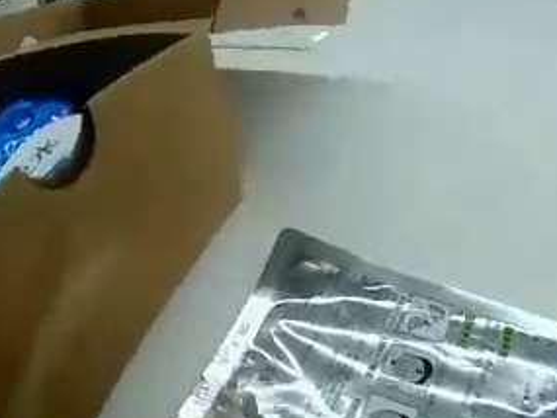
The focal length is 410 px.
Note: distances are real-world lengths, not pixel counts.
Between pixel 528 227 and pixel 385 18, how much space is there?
33.9 centimetres

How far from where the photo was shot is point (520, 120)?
243 mm

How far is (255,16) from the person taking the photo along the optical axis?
0.176 metres

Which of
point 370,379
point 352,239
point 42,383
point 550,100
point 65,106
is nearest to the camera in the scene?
point 42,383

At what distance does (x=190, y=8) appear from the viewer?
0.322 m

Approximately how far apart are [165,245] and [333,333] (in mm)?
76

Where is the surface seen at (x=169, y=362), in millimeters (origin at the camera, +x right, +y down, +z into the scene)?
(-45, 58, 150)

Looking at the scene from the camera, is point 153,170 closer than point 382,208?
Yes

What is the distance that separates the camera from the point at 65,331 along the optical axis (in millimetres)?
121

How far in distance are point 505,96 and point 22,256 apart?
0.308 metres

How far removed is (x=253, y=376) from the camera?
0.461ft

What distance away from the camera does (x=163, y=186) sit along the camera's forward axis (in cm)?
15.5

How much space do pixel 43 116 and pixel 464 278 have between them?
232 mm

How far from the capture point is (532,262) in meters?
0.157

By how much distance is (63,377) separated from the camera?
4.75 inches

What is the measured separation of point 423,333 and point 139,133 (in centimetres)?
12.6

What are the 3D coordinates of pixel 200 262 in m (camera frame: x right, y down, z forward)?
(-0.036, 0.024, 0.186)

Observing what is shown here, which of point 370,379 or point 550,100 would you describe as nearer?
point 370,379

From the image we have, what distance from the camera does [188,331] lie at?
0.160 m

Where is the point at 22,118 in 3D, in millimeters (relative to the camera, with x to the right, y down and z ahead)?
(-156, -58, 209)

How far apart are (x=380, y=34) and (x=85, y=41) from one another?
291 millimetres

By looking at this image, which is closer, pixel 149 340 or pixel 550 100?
pixel 149 340

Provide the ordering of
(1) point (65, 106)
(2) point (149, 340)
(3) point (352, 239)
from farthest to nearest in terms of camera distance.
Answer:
(1) point (65, 106) > (3) point (352, 239) > (2) point (149, 340)
